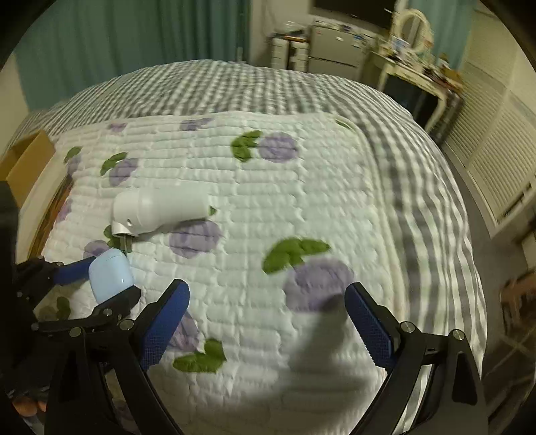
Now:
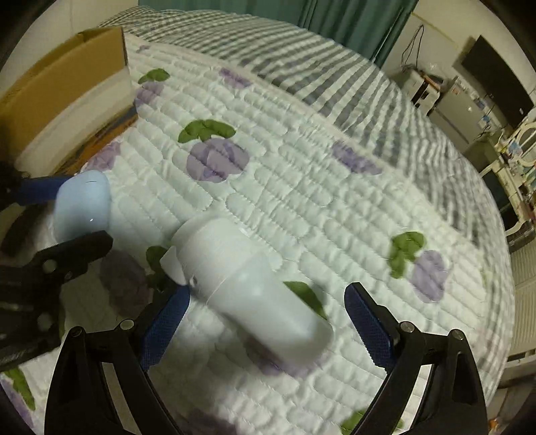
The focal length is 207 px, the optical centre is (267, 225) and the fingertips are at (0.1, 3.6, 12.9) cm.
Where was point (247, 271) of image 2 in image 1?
[142, 195]
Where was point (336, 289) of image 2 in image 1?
[207, 188]
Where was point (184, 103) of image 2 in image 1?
[96, 156]
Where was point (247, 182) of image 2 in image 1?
[141, 170]
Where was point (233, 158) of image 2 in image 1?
[130, 165]
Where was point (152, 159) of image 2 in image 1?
[91, 193]
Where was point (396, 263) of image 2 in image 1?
[242, 154]
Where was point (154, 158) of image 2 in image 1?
[92, 192]
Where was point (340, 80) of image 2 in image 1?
[179, 87]
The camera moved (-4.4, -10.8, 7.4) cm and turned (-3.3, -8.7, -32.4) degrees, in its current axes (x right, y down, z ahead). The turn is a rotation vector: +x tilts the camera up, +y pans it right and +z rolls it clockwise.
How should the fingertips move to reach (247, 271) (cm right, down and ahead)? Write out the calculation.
Same point in image 1: (142, 195)
Lens distortion: too large to triangulate
Depth by eye ≈ 9.7 cm
Right of the camera = (x − centre x) × depth ÷ focal length = (247 − 267) × 9.7 ÷ 207 = -0.9 cm
Down from the camera = (y − centre y) × depth ÷ focal length = (271 − 225) × 9.7 ÷ 207 = 2.2 cm
From the fingertips = (right, down, depth) − fingertips = (-0.9, 2.2, 9.7) − (0.1, 3.6, 12.9) = (-1.0, -1.4, -3.2) cm
Between the fingers? no
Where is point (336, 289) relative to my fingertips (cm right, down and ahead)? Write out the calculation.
Same point in image 1: (207, 188)
Lens distortion: small
Without the rotation = (207, 188) rotated by (3.3, 8.7, 32.4) degrees = (269, 159)
Shift in y = 159 − 289 = -130 px
Pixels from centre = 159 − 225 = -66 px
Depth = (focal length × move down − pixels from centre × move ahead) ÷ shift = (207 × (-10.8) − (-66) × 7.4) ÷ (-130) = (-2235.6 − (-488.4)) ÷ (-130) = -1747.2 ÷ (-130) = 13.4 cm
Right of the camera ≈ 4.8 cm
Down from the camera ≈ 4.5 cm
From the fingertips = (right, down, depth) − fingertips = (4.8, 4.5, 13.4) − (0.1, 3.6, 12.9) = (4.7, 0.9, 0.5) cm
Between the fingers? maybe
